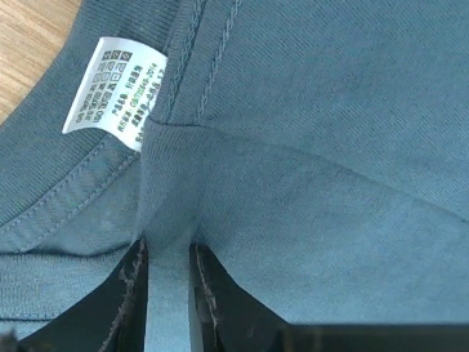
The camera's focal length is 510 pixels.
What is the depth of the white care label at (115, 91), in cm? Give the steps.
Real size ~ 2.4 cm
Edges: (104, 129), (132, 40)
Apparent size = sqrt((132 - 104)**2 + (129 - 40)**2) = 93 px
Distance = focal length * real size / apparent size = 510 * 2.4 / 93 = 13.2 cm
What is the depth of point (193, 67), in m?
0.128
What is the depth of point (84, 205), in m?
0.144
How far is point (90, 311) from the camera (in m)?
0.094
